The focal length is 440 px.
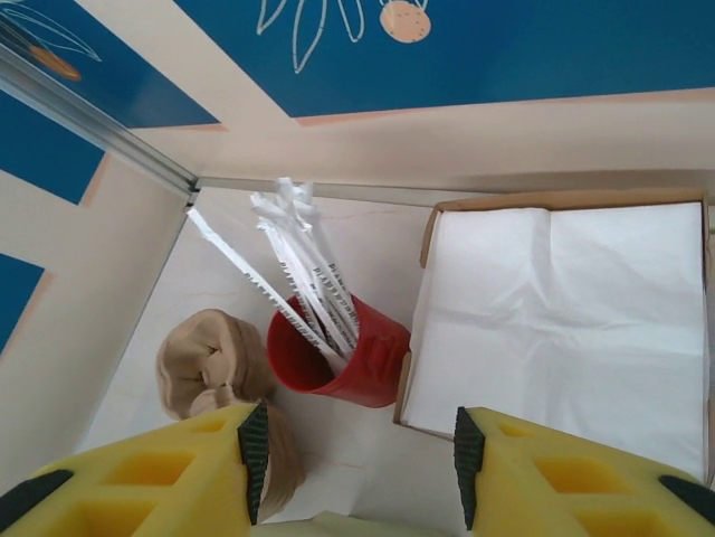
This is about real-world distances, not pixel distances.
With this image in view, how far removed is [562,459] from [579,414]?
27.2 cm

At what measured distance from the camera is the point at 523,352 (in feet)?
1.12

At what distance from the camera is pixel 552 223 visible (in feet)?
1.21

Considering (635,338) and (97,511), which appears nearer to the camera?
(97,511)

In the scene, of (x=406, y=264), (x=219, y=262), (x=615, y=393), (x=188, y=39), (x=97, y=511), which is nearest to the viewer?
(x=97, y=511)

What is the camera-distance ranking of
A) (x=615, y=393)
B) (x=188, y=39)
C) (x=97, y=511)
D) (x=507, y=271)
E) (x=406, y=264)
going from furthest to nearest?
1. (x=406, y=264)
2. (x=188, y=39)
3. (x=507, y=271)
4. (x=615, y=393)
5. (x=97, y=511)

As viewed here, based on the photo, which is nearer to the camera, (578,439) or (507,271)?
(578,439)

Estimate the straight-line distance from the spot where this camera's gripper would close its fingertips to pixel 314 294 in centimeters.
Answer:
25.8

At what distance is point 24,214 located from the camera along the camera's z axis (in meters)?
0.63

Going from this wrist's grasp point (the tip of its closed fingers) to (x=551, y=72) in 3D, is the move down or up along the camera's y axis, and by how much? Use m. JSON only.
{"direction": "up", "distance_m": 0.165}

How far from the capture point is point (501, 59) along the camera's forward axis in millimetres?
296

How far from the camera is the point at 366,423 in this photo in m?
0.43

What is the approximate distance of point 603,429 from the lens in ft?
0.96

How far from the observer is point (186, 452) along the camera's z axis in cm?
7.1

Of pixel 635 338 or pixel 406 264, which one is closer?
pixel 635 338

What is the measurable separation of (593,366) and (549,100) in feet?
0.64

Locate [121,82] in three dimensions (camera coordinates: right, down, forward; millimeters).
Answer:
(-289, -230, 537)

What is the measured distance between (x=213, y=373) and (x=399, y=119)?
1.094ft

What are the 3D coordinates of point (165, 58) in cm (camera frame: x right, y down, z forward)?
(-19.4, -21.5, 44.7)

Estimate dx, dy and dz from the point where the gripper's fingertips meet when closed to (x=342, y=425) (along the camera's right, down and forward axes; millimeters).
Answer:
(-15, 127, 354)

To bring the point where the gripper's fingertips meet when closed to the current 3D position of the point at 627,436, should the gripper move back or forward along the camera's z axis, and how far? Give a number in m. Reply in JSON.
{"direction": "forward", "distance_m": 0.190}

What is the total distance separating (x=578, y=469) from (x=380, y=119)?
38.7cm

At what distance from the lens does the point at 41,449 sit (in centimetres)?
70.2

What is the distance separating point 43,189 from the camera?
0.65m

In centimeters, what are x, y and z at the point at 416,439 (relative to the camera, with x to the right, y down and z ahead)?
(5.6, 15.7, 40.4)

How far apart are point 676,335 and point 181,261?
2.132ft

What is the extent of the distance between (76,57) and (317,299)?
0.44m
